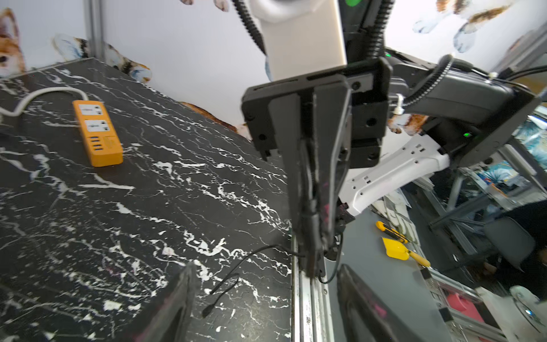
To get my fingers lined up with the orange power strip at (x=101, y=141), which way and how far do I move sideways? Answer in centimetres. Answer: Left by 32.5 centimetres
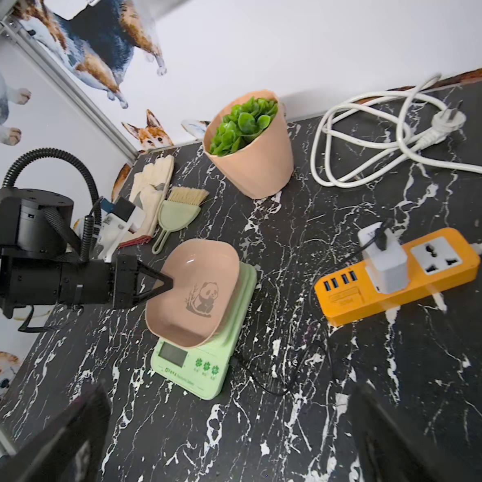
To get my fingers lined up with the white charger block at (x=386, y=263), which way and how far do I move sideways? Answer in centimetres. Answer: Right by 14.7 centimetres
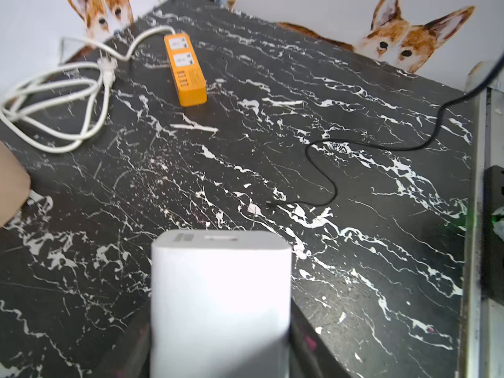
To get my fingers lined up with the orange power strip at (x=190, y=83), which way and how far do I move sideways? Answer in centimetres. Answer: Left by 5.1 centimetres
